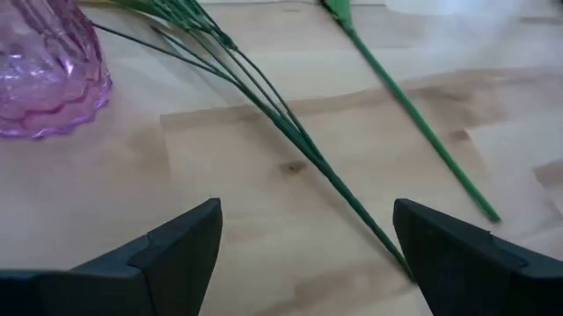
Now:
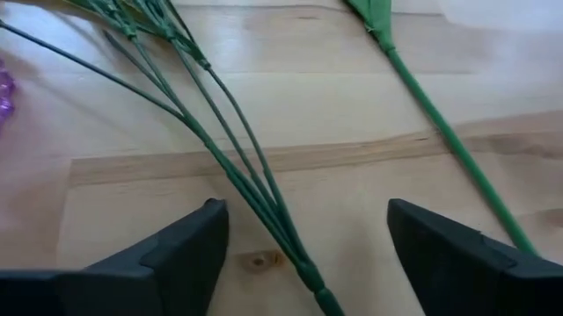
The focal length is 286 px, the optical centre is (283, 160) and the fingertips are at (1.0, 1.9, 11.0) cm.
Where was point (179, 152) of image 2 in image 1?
[229, 106]
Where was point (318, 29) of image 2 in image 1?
[298, 19]
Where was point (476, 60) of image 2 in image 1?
[414, 37]
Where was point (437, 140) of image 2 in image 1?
[388, 92]
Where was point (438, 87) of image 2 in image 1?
[387, 57]
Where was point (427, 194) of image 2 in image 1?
[383, 124]
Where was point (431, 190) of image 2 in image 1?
[385, 122]
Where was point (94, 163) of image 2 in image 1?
[173, 118]
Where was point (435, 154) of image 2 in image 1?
[387, 101]
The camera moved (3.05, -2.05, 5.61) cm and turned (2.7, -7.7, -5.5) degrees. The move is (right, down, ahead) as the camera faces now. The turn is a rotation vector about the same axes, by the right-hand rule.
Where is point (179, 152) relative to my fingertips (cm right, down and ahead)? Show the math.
Same point in image 1: (229, 106)
Lens distortion: small
With the camera's turn undone = (229, 106) rotated by (-2.7, 7.7, 5.5) degrees = (273, 118)
Disparity in x = 273 - 179 = 94 px
Pixels from centre = 273 - 283 = -10 px
Depth = (focal length · move right - pixels from centre · move ahead) / disparity = (286 · 3.05 - (-10) · 5.61) / 94 = (872.3 - (-56.1)) / 94 = 928.4 / 94 = 9.9 cm
Right of the camera = (x - centre x) · depth / focal length = (179 - 283) · 9.9 / 286 = -3.6 cm
Down from the camera = (y - centre y) · depth / focal length = (152 - 160) · 9.9 / 286 = -0.3 cm
From the fingertips = (right, down, depth) - fingertips = (-3.6, -0.3, 9.9) - (1.0, 1.9, 11.0) = (-4.6, -2.2, -1.1) cm
Would closing now pinch that exact spot? no
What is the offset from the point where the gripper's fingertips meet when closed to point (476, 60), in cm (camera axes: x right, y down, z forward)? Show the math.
Same point in image 1: (414, 37)
Lens distortion: small
With the camera's turn undone = (414, 37) rotated by (-2.7, 7.7, 5.5) degrees = (472, 60)
Disparity in x = 472 - 476 = -4 px, too small to triangulate
Depth ≈ 16.4 cm
Right of the camera ≈ 11.2 cm
Down from the camera ≈ -5.9 cm
From the fingertips = (right, down, depth) - fingertips = (11.2, -5.9, 16.4) - (1.0, 1.9, 11.0) = (10.2, -7.8, 5.4) cm
Would closing now pinch that exact spot? no
